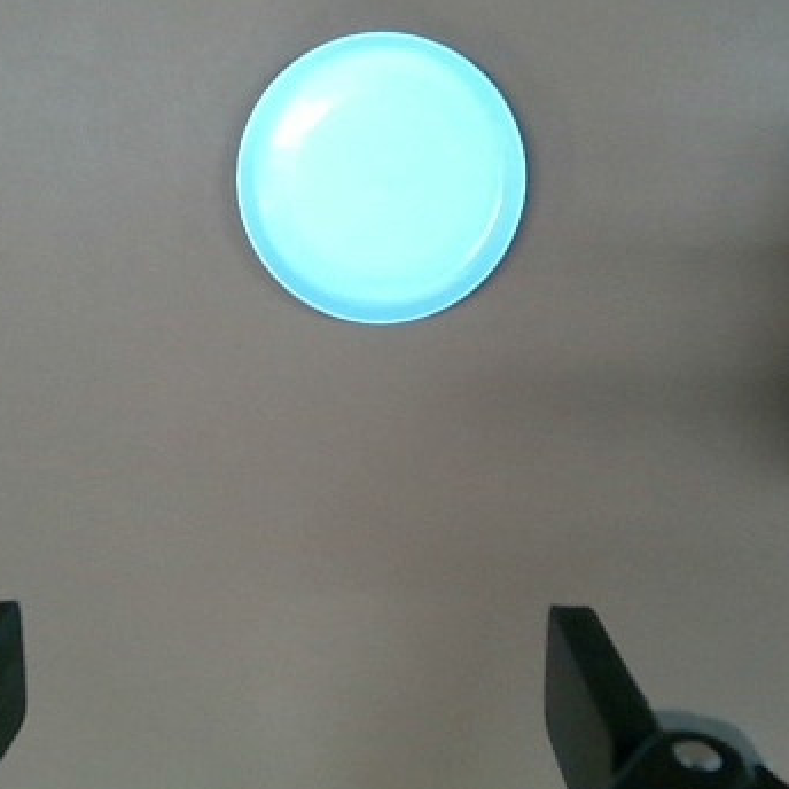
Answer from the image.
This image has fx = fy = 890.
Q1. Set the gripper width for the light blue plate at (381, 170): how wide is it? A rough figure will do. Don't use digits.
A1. eighteen centimetres

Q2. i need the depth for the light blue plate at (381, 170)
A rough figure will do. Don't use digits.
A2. fifty-seven centimetres

